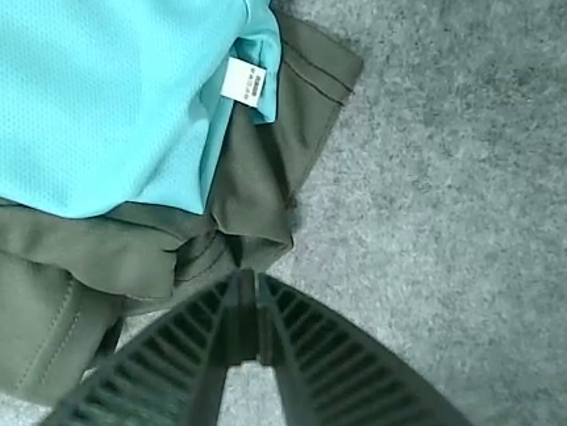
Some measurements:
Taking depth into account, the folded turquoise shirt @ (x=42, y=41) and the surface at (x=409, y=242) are 14.1 cm apart.
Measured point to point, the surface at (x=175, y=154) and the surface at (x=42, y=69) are 4.4 cm apart.
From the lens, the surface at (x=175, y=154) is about 18.1 cm away.
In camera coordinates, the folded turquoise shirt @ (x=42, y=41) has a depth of 16.8 cm.
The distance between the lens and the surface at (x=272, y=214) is 20.9 cm.
